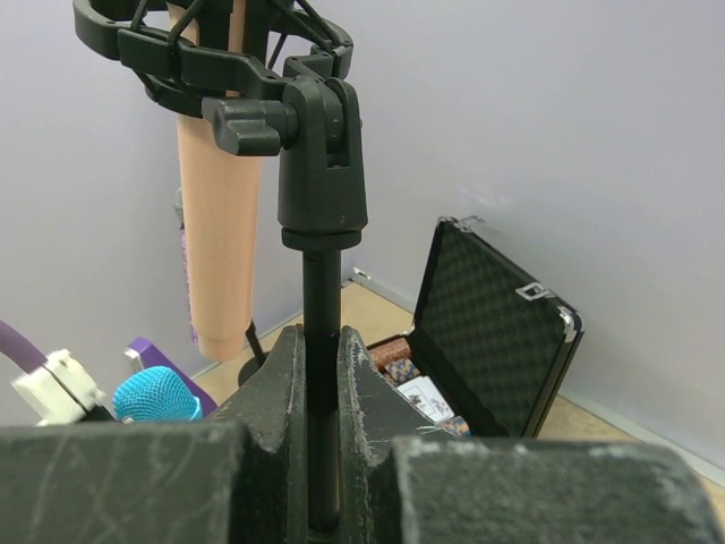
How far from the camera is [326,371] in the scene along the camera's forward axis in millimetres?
104

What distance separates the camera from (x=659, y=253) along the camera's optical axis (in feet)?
1.84

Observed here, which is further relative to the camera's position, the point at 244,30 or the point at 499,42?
the point at 499,42

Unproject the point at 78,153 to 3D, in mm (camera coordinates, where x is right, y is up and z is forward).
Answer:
(-433, 181, 720)

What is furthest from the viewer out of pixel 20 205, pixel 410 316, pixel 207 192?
pixel 410 316

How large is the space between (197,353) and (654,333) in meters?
0.77

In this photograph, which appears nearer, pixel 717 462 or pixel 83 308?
pixel 717 462

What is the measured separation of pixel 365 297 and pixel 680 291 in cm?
57.6

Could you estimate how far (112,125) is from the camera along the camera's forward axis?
2.422 feet

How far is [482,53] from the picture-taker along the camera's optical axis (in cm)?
63.8

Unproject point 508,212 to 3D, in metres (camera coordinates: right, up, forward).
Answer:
(0.203, 0.083, 0.708)

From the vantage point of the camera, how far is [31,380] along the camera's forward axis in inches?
5.28

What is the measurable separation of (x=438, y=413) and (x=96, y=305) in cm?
58.9

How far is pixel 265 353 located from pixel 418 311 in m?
0.31

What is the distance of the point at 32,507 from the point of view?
30mm

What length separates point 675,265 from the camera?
1.815 ft

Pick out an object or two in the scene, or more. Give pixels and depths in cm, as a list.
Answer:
- pale pink microphone (218, 227): 20.4 cm

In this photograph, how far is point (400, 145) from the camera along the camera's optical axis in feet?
2.71
